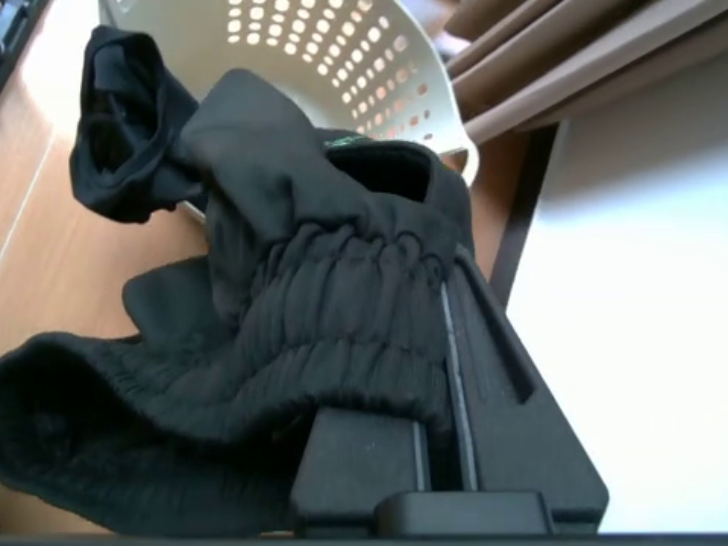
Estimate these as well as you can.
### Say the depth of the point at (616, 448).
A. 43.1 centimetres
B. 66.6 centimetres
B

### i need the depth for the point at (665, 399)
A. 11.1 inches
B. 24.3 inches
B

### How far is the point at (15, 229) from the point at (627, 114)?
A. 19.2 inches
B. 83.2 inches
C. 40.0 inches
C

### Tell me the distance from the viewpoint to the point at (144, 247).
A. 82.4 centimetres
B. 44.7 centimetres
A

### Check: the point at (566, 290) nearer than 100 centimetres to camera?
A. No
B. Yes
B

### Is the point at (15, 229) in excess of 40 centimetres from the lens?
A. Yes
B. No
A

